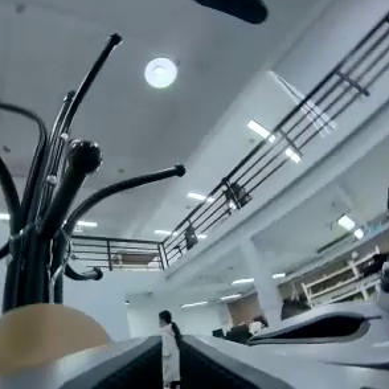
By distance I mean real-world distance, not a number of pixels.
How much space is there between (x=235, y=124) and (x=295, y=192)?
2402 millimetres

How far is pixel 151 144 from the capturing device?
16.825ft

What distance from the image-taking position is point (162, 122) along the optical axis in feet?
15.556

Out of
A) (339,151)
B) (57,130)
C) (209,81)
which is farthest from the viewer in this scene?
(209,81)

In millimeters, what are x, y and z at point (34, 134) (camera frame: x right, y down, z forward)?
(-3620, -1588, 3829)

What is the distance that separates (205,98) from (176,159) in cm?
178.4

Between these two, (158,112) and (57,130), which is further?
(158,112)

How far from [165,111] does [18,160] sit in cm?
387.0

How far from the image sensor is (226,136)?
201.59 inches

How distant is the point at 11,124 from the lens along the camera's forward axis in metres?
3.413

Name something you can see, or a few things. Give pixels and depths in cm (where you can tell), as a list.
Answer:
- hanger [23,331]
- rack [31,232]: 15.1 cm

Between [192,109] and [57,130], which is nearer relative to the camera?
[57,130]

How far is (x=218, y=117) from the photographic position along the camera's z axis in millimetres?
4940

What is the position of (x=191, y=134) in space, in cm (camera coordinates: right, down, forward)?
(-7.0, -153.2, 513.9)

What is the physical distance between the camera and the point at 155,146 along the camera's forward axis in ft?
16.993

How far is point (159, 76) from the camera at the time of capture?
347.1 centimetres

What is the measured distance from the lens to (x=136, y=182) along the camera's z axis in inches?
11.55

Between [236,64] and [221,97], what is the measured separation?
790 mm
